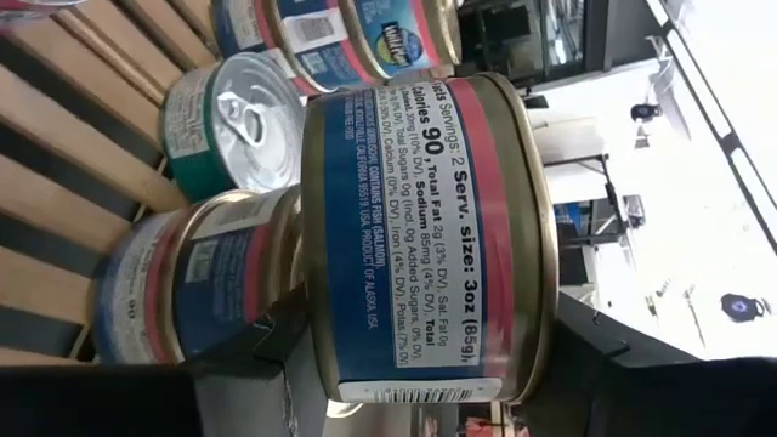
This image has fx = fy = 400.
I'd like to know which is nearer the camera: the blue-labelled can at column 430, row 248 or the silver lid at column 257, row 111.
Answer:
Closer: the blue-labelled can
How long is it, the blue-labelled can at column 430, row 248?
Answer:
Roughly 0.07 metres at its longest.
Any idea how wide the blue-labelled can at column 430, row 248 is?
Answer:
I'd say 0.05 metres.
